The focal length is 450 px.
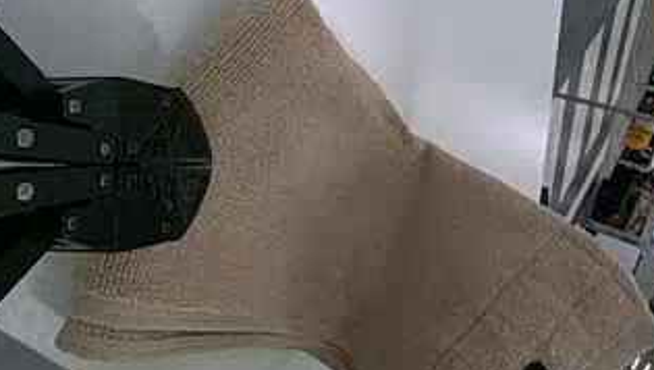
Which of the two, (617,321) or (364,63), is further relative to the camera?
(364,63)

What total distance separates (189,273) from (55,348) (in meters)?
0.060

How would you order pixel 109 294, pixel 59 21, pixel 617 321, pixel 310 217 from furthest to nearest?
pixel 310 217 > pixel 617 321 > pixel 109 294 > pixel 59 21

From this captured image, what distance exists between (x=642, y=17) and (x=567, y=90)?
8.263 ft

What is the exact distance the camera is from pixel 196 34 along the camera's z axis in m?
0.193

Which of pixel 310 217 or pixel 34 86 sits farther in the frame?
pixel 310 217

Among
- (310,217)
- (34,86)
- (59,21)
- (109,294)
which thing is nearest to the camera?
(34,86)

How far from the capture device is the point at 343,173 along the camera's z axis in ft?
0.938

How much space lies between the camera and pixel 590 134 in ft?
17.227

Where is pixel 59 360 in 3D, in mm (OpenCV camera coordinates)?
(-114, 75, 204)

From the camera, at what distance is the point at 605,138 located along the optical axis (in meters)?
6.116

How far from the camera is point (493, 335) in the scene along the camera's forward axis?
0.787 feet

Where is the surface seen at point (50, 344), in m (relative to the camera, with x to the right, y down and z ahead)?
(-0.115, 0.066, 0.199)

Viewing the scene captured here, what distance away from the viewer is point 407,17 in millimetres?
299

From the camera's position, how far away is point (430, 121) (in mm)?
377

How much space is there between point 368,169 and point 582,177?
21.500ft

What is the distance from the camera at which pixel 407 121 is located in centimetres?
35.1

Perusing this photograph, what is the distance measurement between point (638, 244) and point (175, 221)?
9.066 meters

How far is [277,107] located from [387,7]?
113 millimetres

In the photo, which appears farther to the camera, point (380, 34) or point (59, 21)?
point (380, 34)

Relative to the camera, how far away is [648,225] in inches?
296.64

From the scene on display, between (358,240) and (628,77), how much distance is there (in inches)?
272.66

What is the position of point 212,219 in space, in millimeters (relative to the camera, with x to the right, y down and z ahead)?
(-53, 16, 219)
